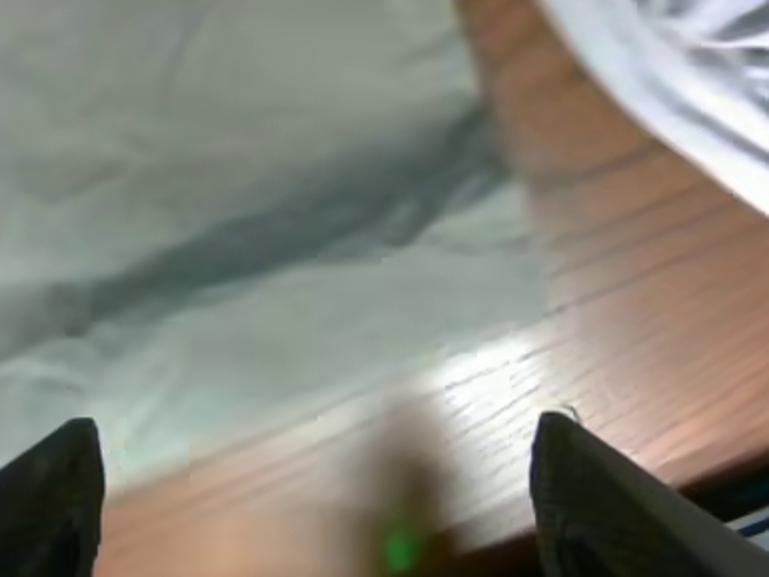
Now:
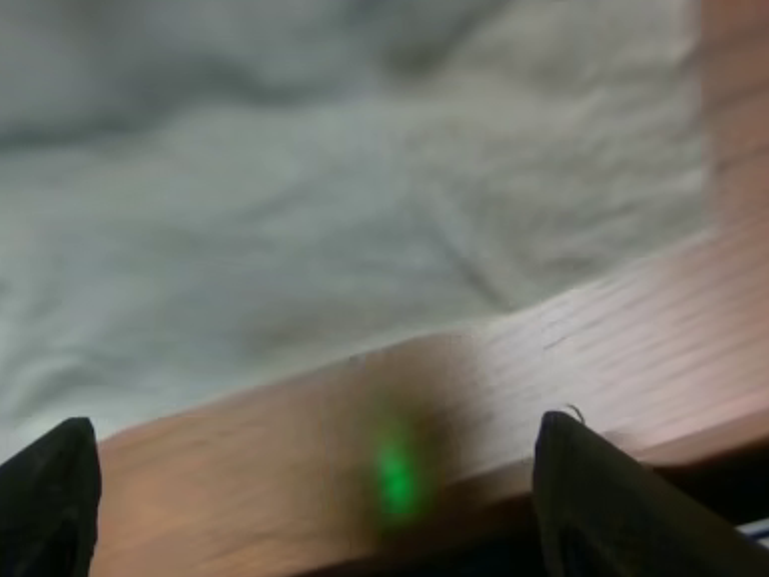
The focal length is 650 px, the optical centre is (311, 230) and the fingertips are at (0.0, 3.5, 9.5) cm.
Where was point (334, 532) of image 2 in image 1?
[355, 576]
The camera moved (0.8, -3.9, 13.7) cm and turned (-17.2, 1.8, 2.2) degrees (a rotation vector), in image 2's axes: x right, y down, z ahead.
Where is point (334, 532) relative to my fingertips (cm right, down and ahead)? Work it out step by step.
In image 1: (355, 576)
Lens distortion: small
Corrected for the turn = (355, 576) rotated by (17.2, -1.8, -2.2) degrees = (339, 353)
Shift in y = 353 − 532 = -179 px
Pixels from centre = 353 − 230 = 123 px
Depth = (focal length × move down − pixels from centre × move ahead) / shift = (650 × (-3.9) − 123 × 13.7) / (-179) = (-2535 − 1685.1) / (-179) = -4220.1 / (-179) = 23.6 cm
Right of the camera = (x − centre x) × depth / focal length = (334 − 311) × 23.6 / 650 = 0.8 cm
Down from the camera = (y − centre y) × depth / focal length = (532 − 230) × 23.6 / 650 = 11.0 cm
Offset = (right, down, depth) − fingertips = (0.8, 11.0, 23.6) − (0.0, 3.5, 9.5) = (0.8, 7.5, 14.1) cm
Would the fingertips close on that exact spot? no
